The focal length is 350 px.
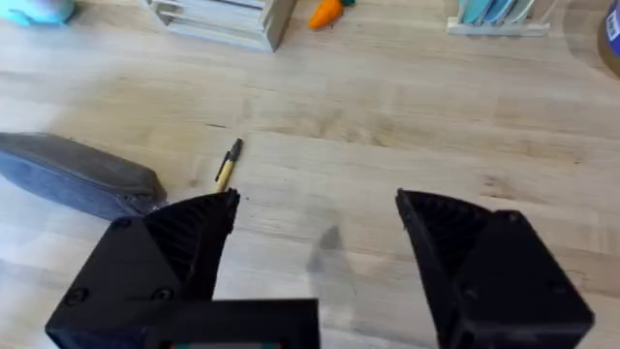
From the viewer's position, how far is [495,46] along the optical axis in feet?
1.583

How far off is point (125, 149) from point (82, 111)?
0.336 feet

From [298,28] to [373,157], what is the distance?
229 millimetres

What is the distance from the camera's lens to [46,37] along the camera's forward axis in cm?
57.9

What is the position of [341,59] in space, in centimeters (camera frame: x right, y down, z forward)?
(3.9, -15.7, 50.4)

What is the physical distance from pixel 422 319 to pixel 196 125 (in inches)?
15.14

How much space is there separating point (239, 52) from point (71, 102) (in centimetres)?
26.9

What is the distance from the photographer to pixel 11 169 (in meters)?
0.428

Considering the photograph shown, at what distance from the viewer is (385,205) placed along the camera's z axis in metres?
0.439

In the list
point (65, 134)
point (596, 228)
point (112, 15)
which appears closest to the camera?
point (596, 228)

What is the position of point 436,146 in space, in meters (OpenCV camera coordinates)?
(0.156, -0.029, 0.452)

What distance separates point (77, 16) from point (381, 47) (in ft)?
1.629

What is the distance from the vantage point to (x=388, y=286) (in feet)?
1.355

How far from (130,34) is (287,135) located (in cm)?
31.4

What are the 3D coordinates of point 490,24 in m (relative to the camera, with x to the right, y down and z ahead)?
(0.235, -0.193, 0.472)

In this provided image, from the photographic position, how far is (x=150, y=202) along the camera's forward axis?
446 mm

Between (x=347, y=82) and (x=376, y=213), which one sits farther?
(x=347, y=82)

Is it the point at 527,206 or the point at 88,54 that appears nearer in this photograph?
the point at 527,206

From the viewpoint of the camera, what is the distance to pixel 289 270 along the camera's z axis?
43.2 centimetres

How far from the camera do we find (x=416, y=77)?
48.3 cm

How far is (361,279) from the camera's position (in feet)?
1.375

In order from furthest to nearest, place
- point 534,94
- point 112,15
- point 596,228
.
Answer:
point 112,15, point 534,94, point 596,228

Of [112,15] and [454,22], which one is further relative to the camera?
[112,15]
